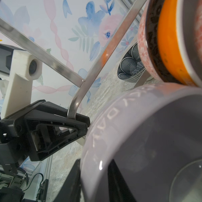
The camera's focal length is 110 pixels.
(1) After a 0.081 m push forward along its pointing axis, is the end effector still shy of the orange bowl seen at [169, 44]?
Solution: Nope.
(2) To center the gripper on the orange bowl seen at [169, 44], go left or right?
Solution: right
